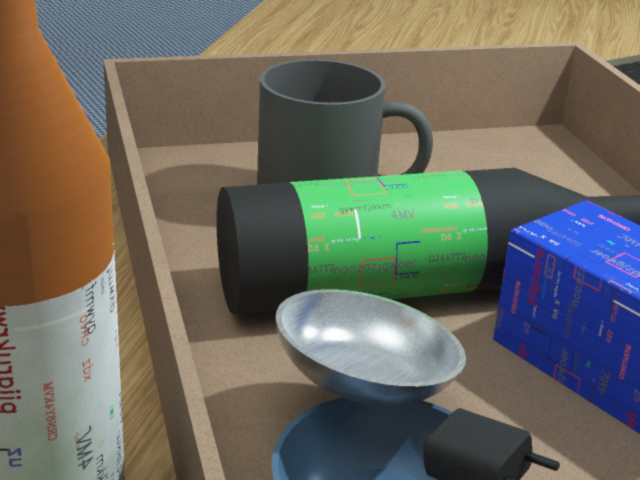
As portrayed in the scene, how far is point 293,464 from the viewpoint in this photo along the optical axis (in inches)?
19.47

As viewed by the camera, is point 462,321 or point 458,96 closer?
point 462,321

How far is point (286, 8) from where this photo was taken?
119.7cm

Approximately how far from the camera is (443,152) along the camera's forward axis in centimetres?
86.4

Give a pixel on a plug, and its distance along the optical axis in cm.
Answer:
(480, 450), 46.2 cm

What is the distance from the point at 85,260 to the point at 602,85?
58.7 cm

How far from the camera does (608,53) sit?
3.672 feet

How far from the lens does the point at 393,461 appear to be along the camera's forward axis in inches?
20.48

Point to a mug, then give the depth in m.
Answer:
(327, 128), 0.694 m

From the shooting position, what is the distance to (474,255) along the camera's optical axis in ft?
2.067

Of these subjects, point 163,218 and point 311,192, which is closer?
point 311,192

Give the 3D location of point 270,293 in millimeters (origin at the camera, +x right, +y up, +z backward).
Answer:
(-28, -31, -607)

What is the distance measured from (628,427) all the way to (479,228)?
14.3cm

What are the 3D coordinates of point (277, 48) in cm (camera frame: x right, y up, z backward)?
(-4.3, 19.5, -107.6)

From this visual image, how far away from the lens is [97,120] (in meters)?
3.057

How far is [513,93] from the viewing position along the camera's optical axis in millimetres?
903

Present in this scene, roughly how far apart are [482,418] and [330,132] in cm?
27.1

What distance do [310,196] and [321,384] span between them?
0.152 metres
